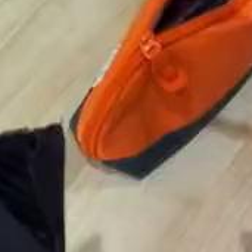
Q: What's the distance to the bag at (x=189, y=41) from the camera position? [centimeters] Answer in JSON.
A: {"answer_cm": 37.1}
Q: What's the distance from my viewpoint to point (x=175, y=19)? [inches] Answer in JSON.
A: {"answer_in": 15.6}
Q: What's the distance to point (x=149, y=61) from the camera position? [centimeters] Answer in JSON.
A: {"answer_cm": 36.5}
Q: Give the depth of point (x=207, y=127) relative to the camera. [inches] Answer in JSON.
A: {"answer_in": 17.5}
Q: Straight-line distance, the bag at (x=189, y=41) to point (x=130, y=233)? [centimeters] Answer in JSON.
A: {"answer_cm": 14.8}
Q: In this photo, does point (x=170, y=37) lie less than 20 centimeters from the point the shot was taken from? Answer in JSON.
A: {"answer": false}
